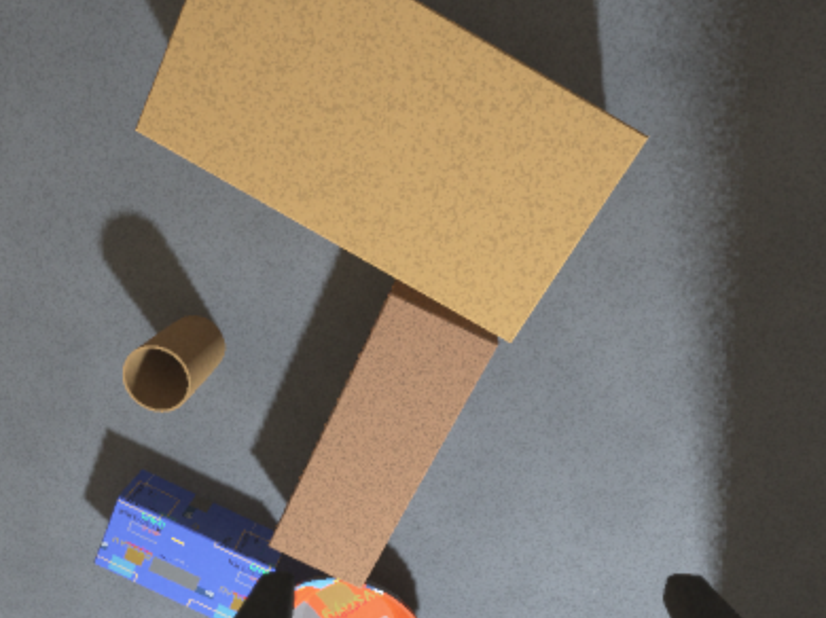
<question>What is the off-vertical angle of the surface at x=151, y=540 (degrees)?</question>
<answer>90°.</answer>
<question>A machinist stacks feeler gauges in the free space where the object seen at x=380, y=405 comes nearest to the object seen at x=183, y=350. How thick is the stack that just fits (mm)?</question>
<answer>61 millimetres.</answer>
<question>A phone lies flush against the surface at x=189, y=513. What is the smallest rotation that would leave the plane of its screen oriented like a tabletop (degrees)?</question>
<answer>90°.</answer>
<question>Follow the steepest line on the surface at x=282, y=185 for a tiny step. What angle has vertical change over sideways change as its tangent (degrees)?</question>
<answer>0°.</answer>
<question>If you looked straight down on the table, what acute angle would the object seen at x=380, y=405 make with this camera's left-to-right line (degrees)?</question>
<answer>65°.</answer>
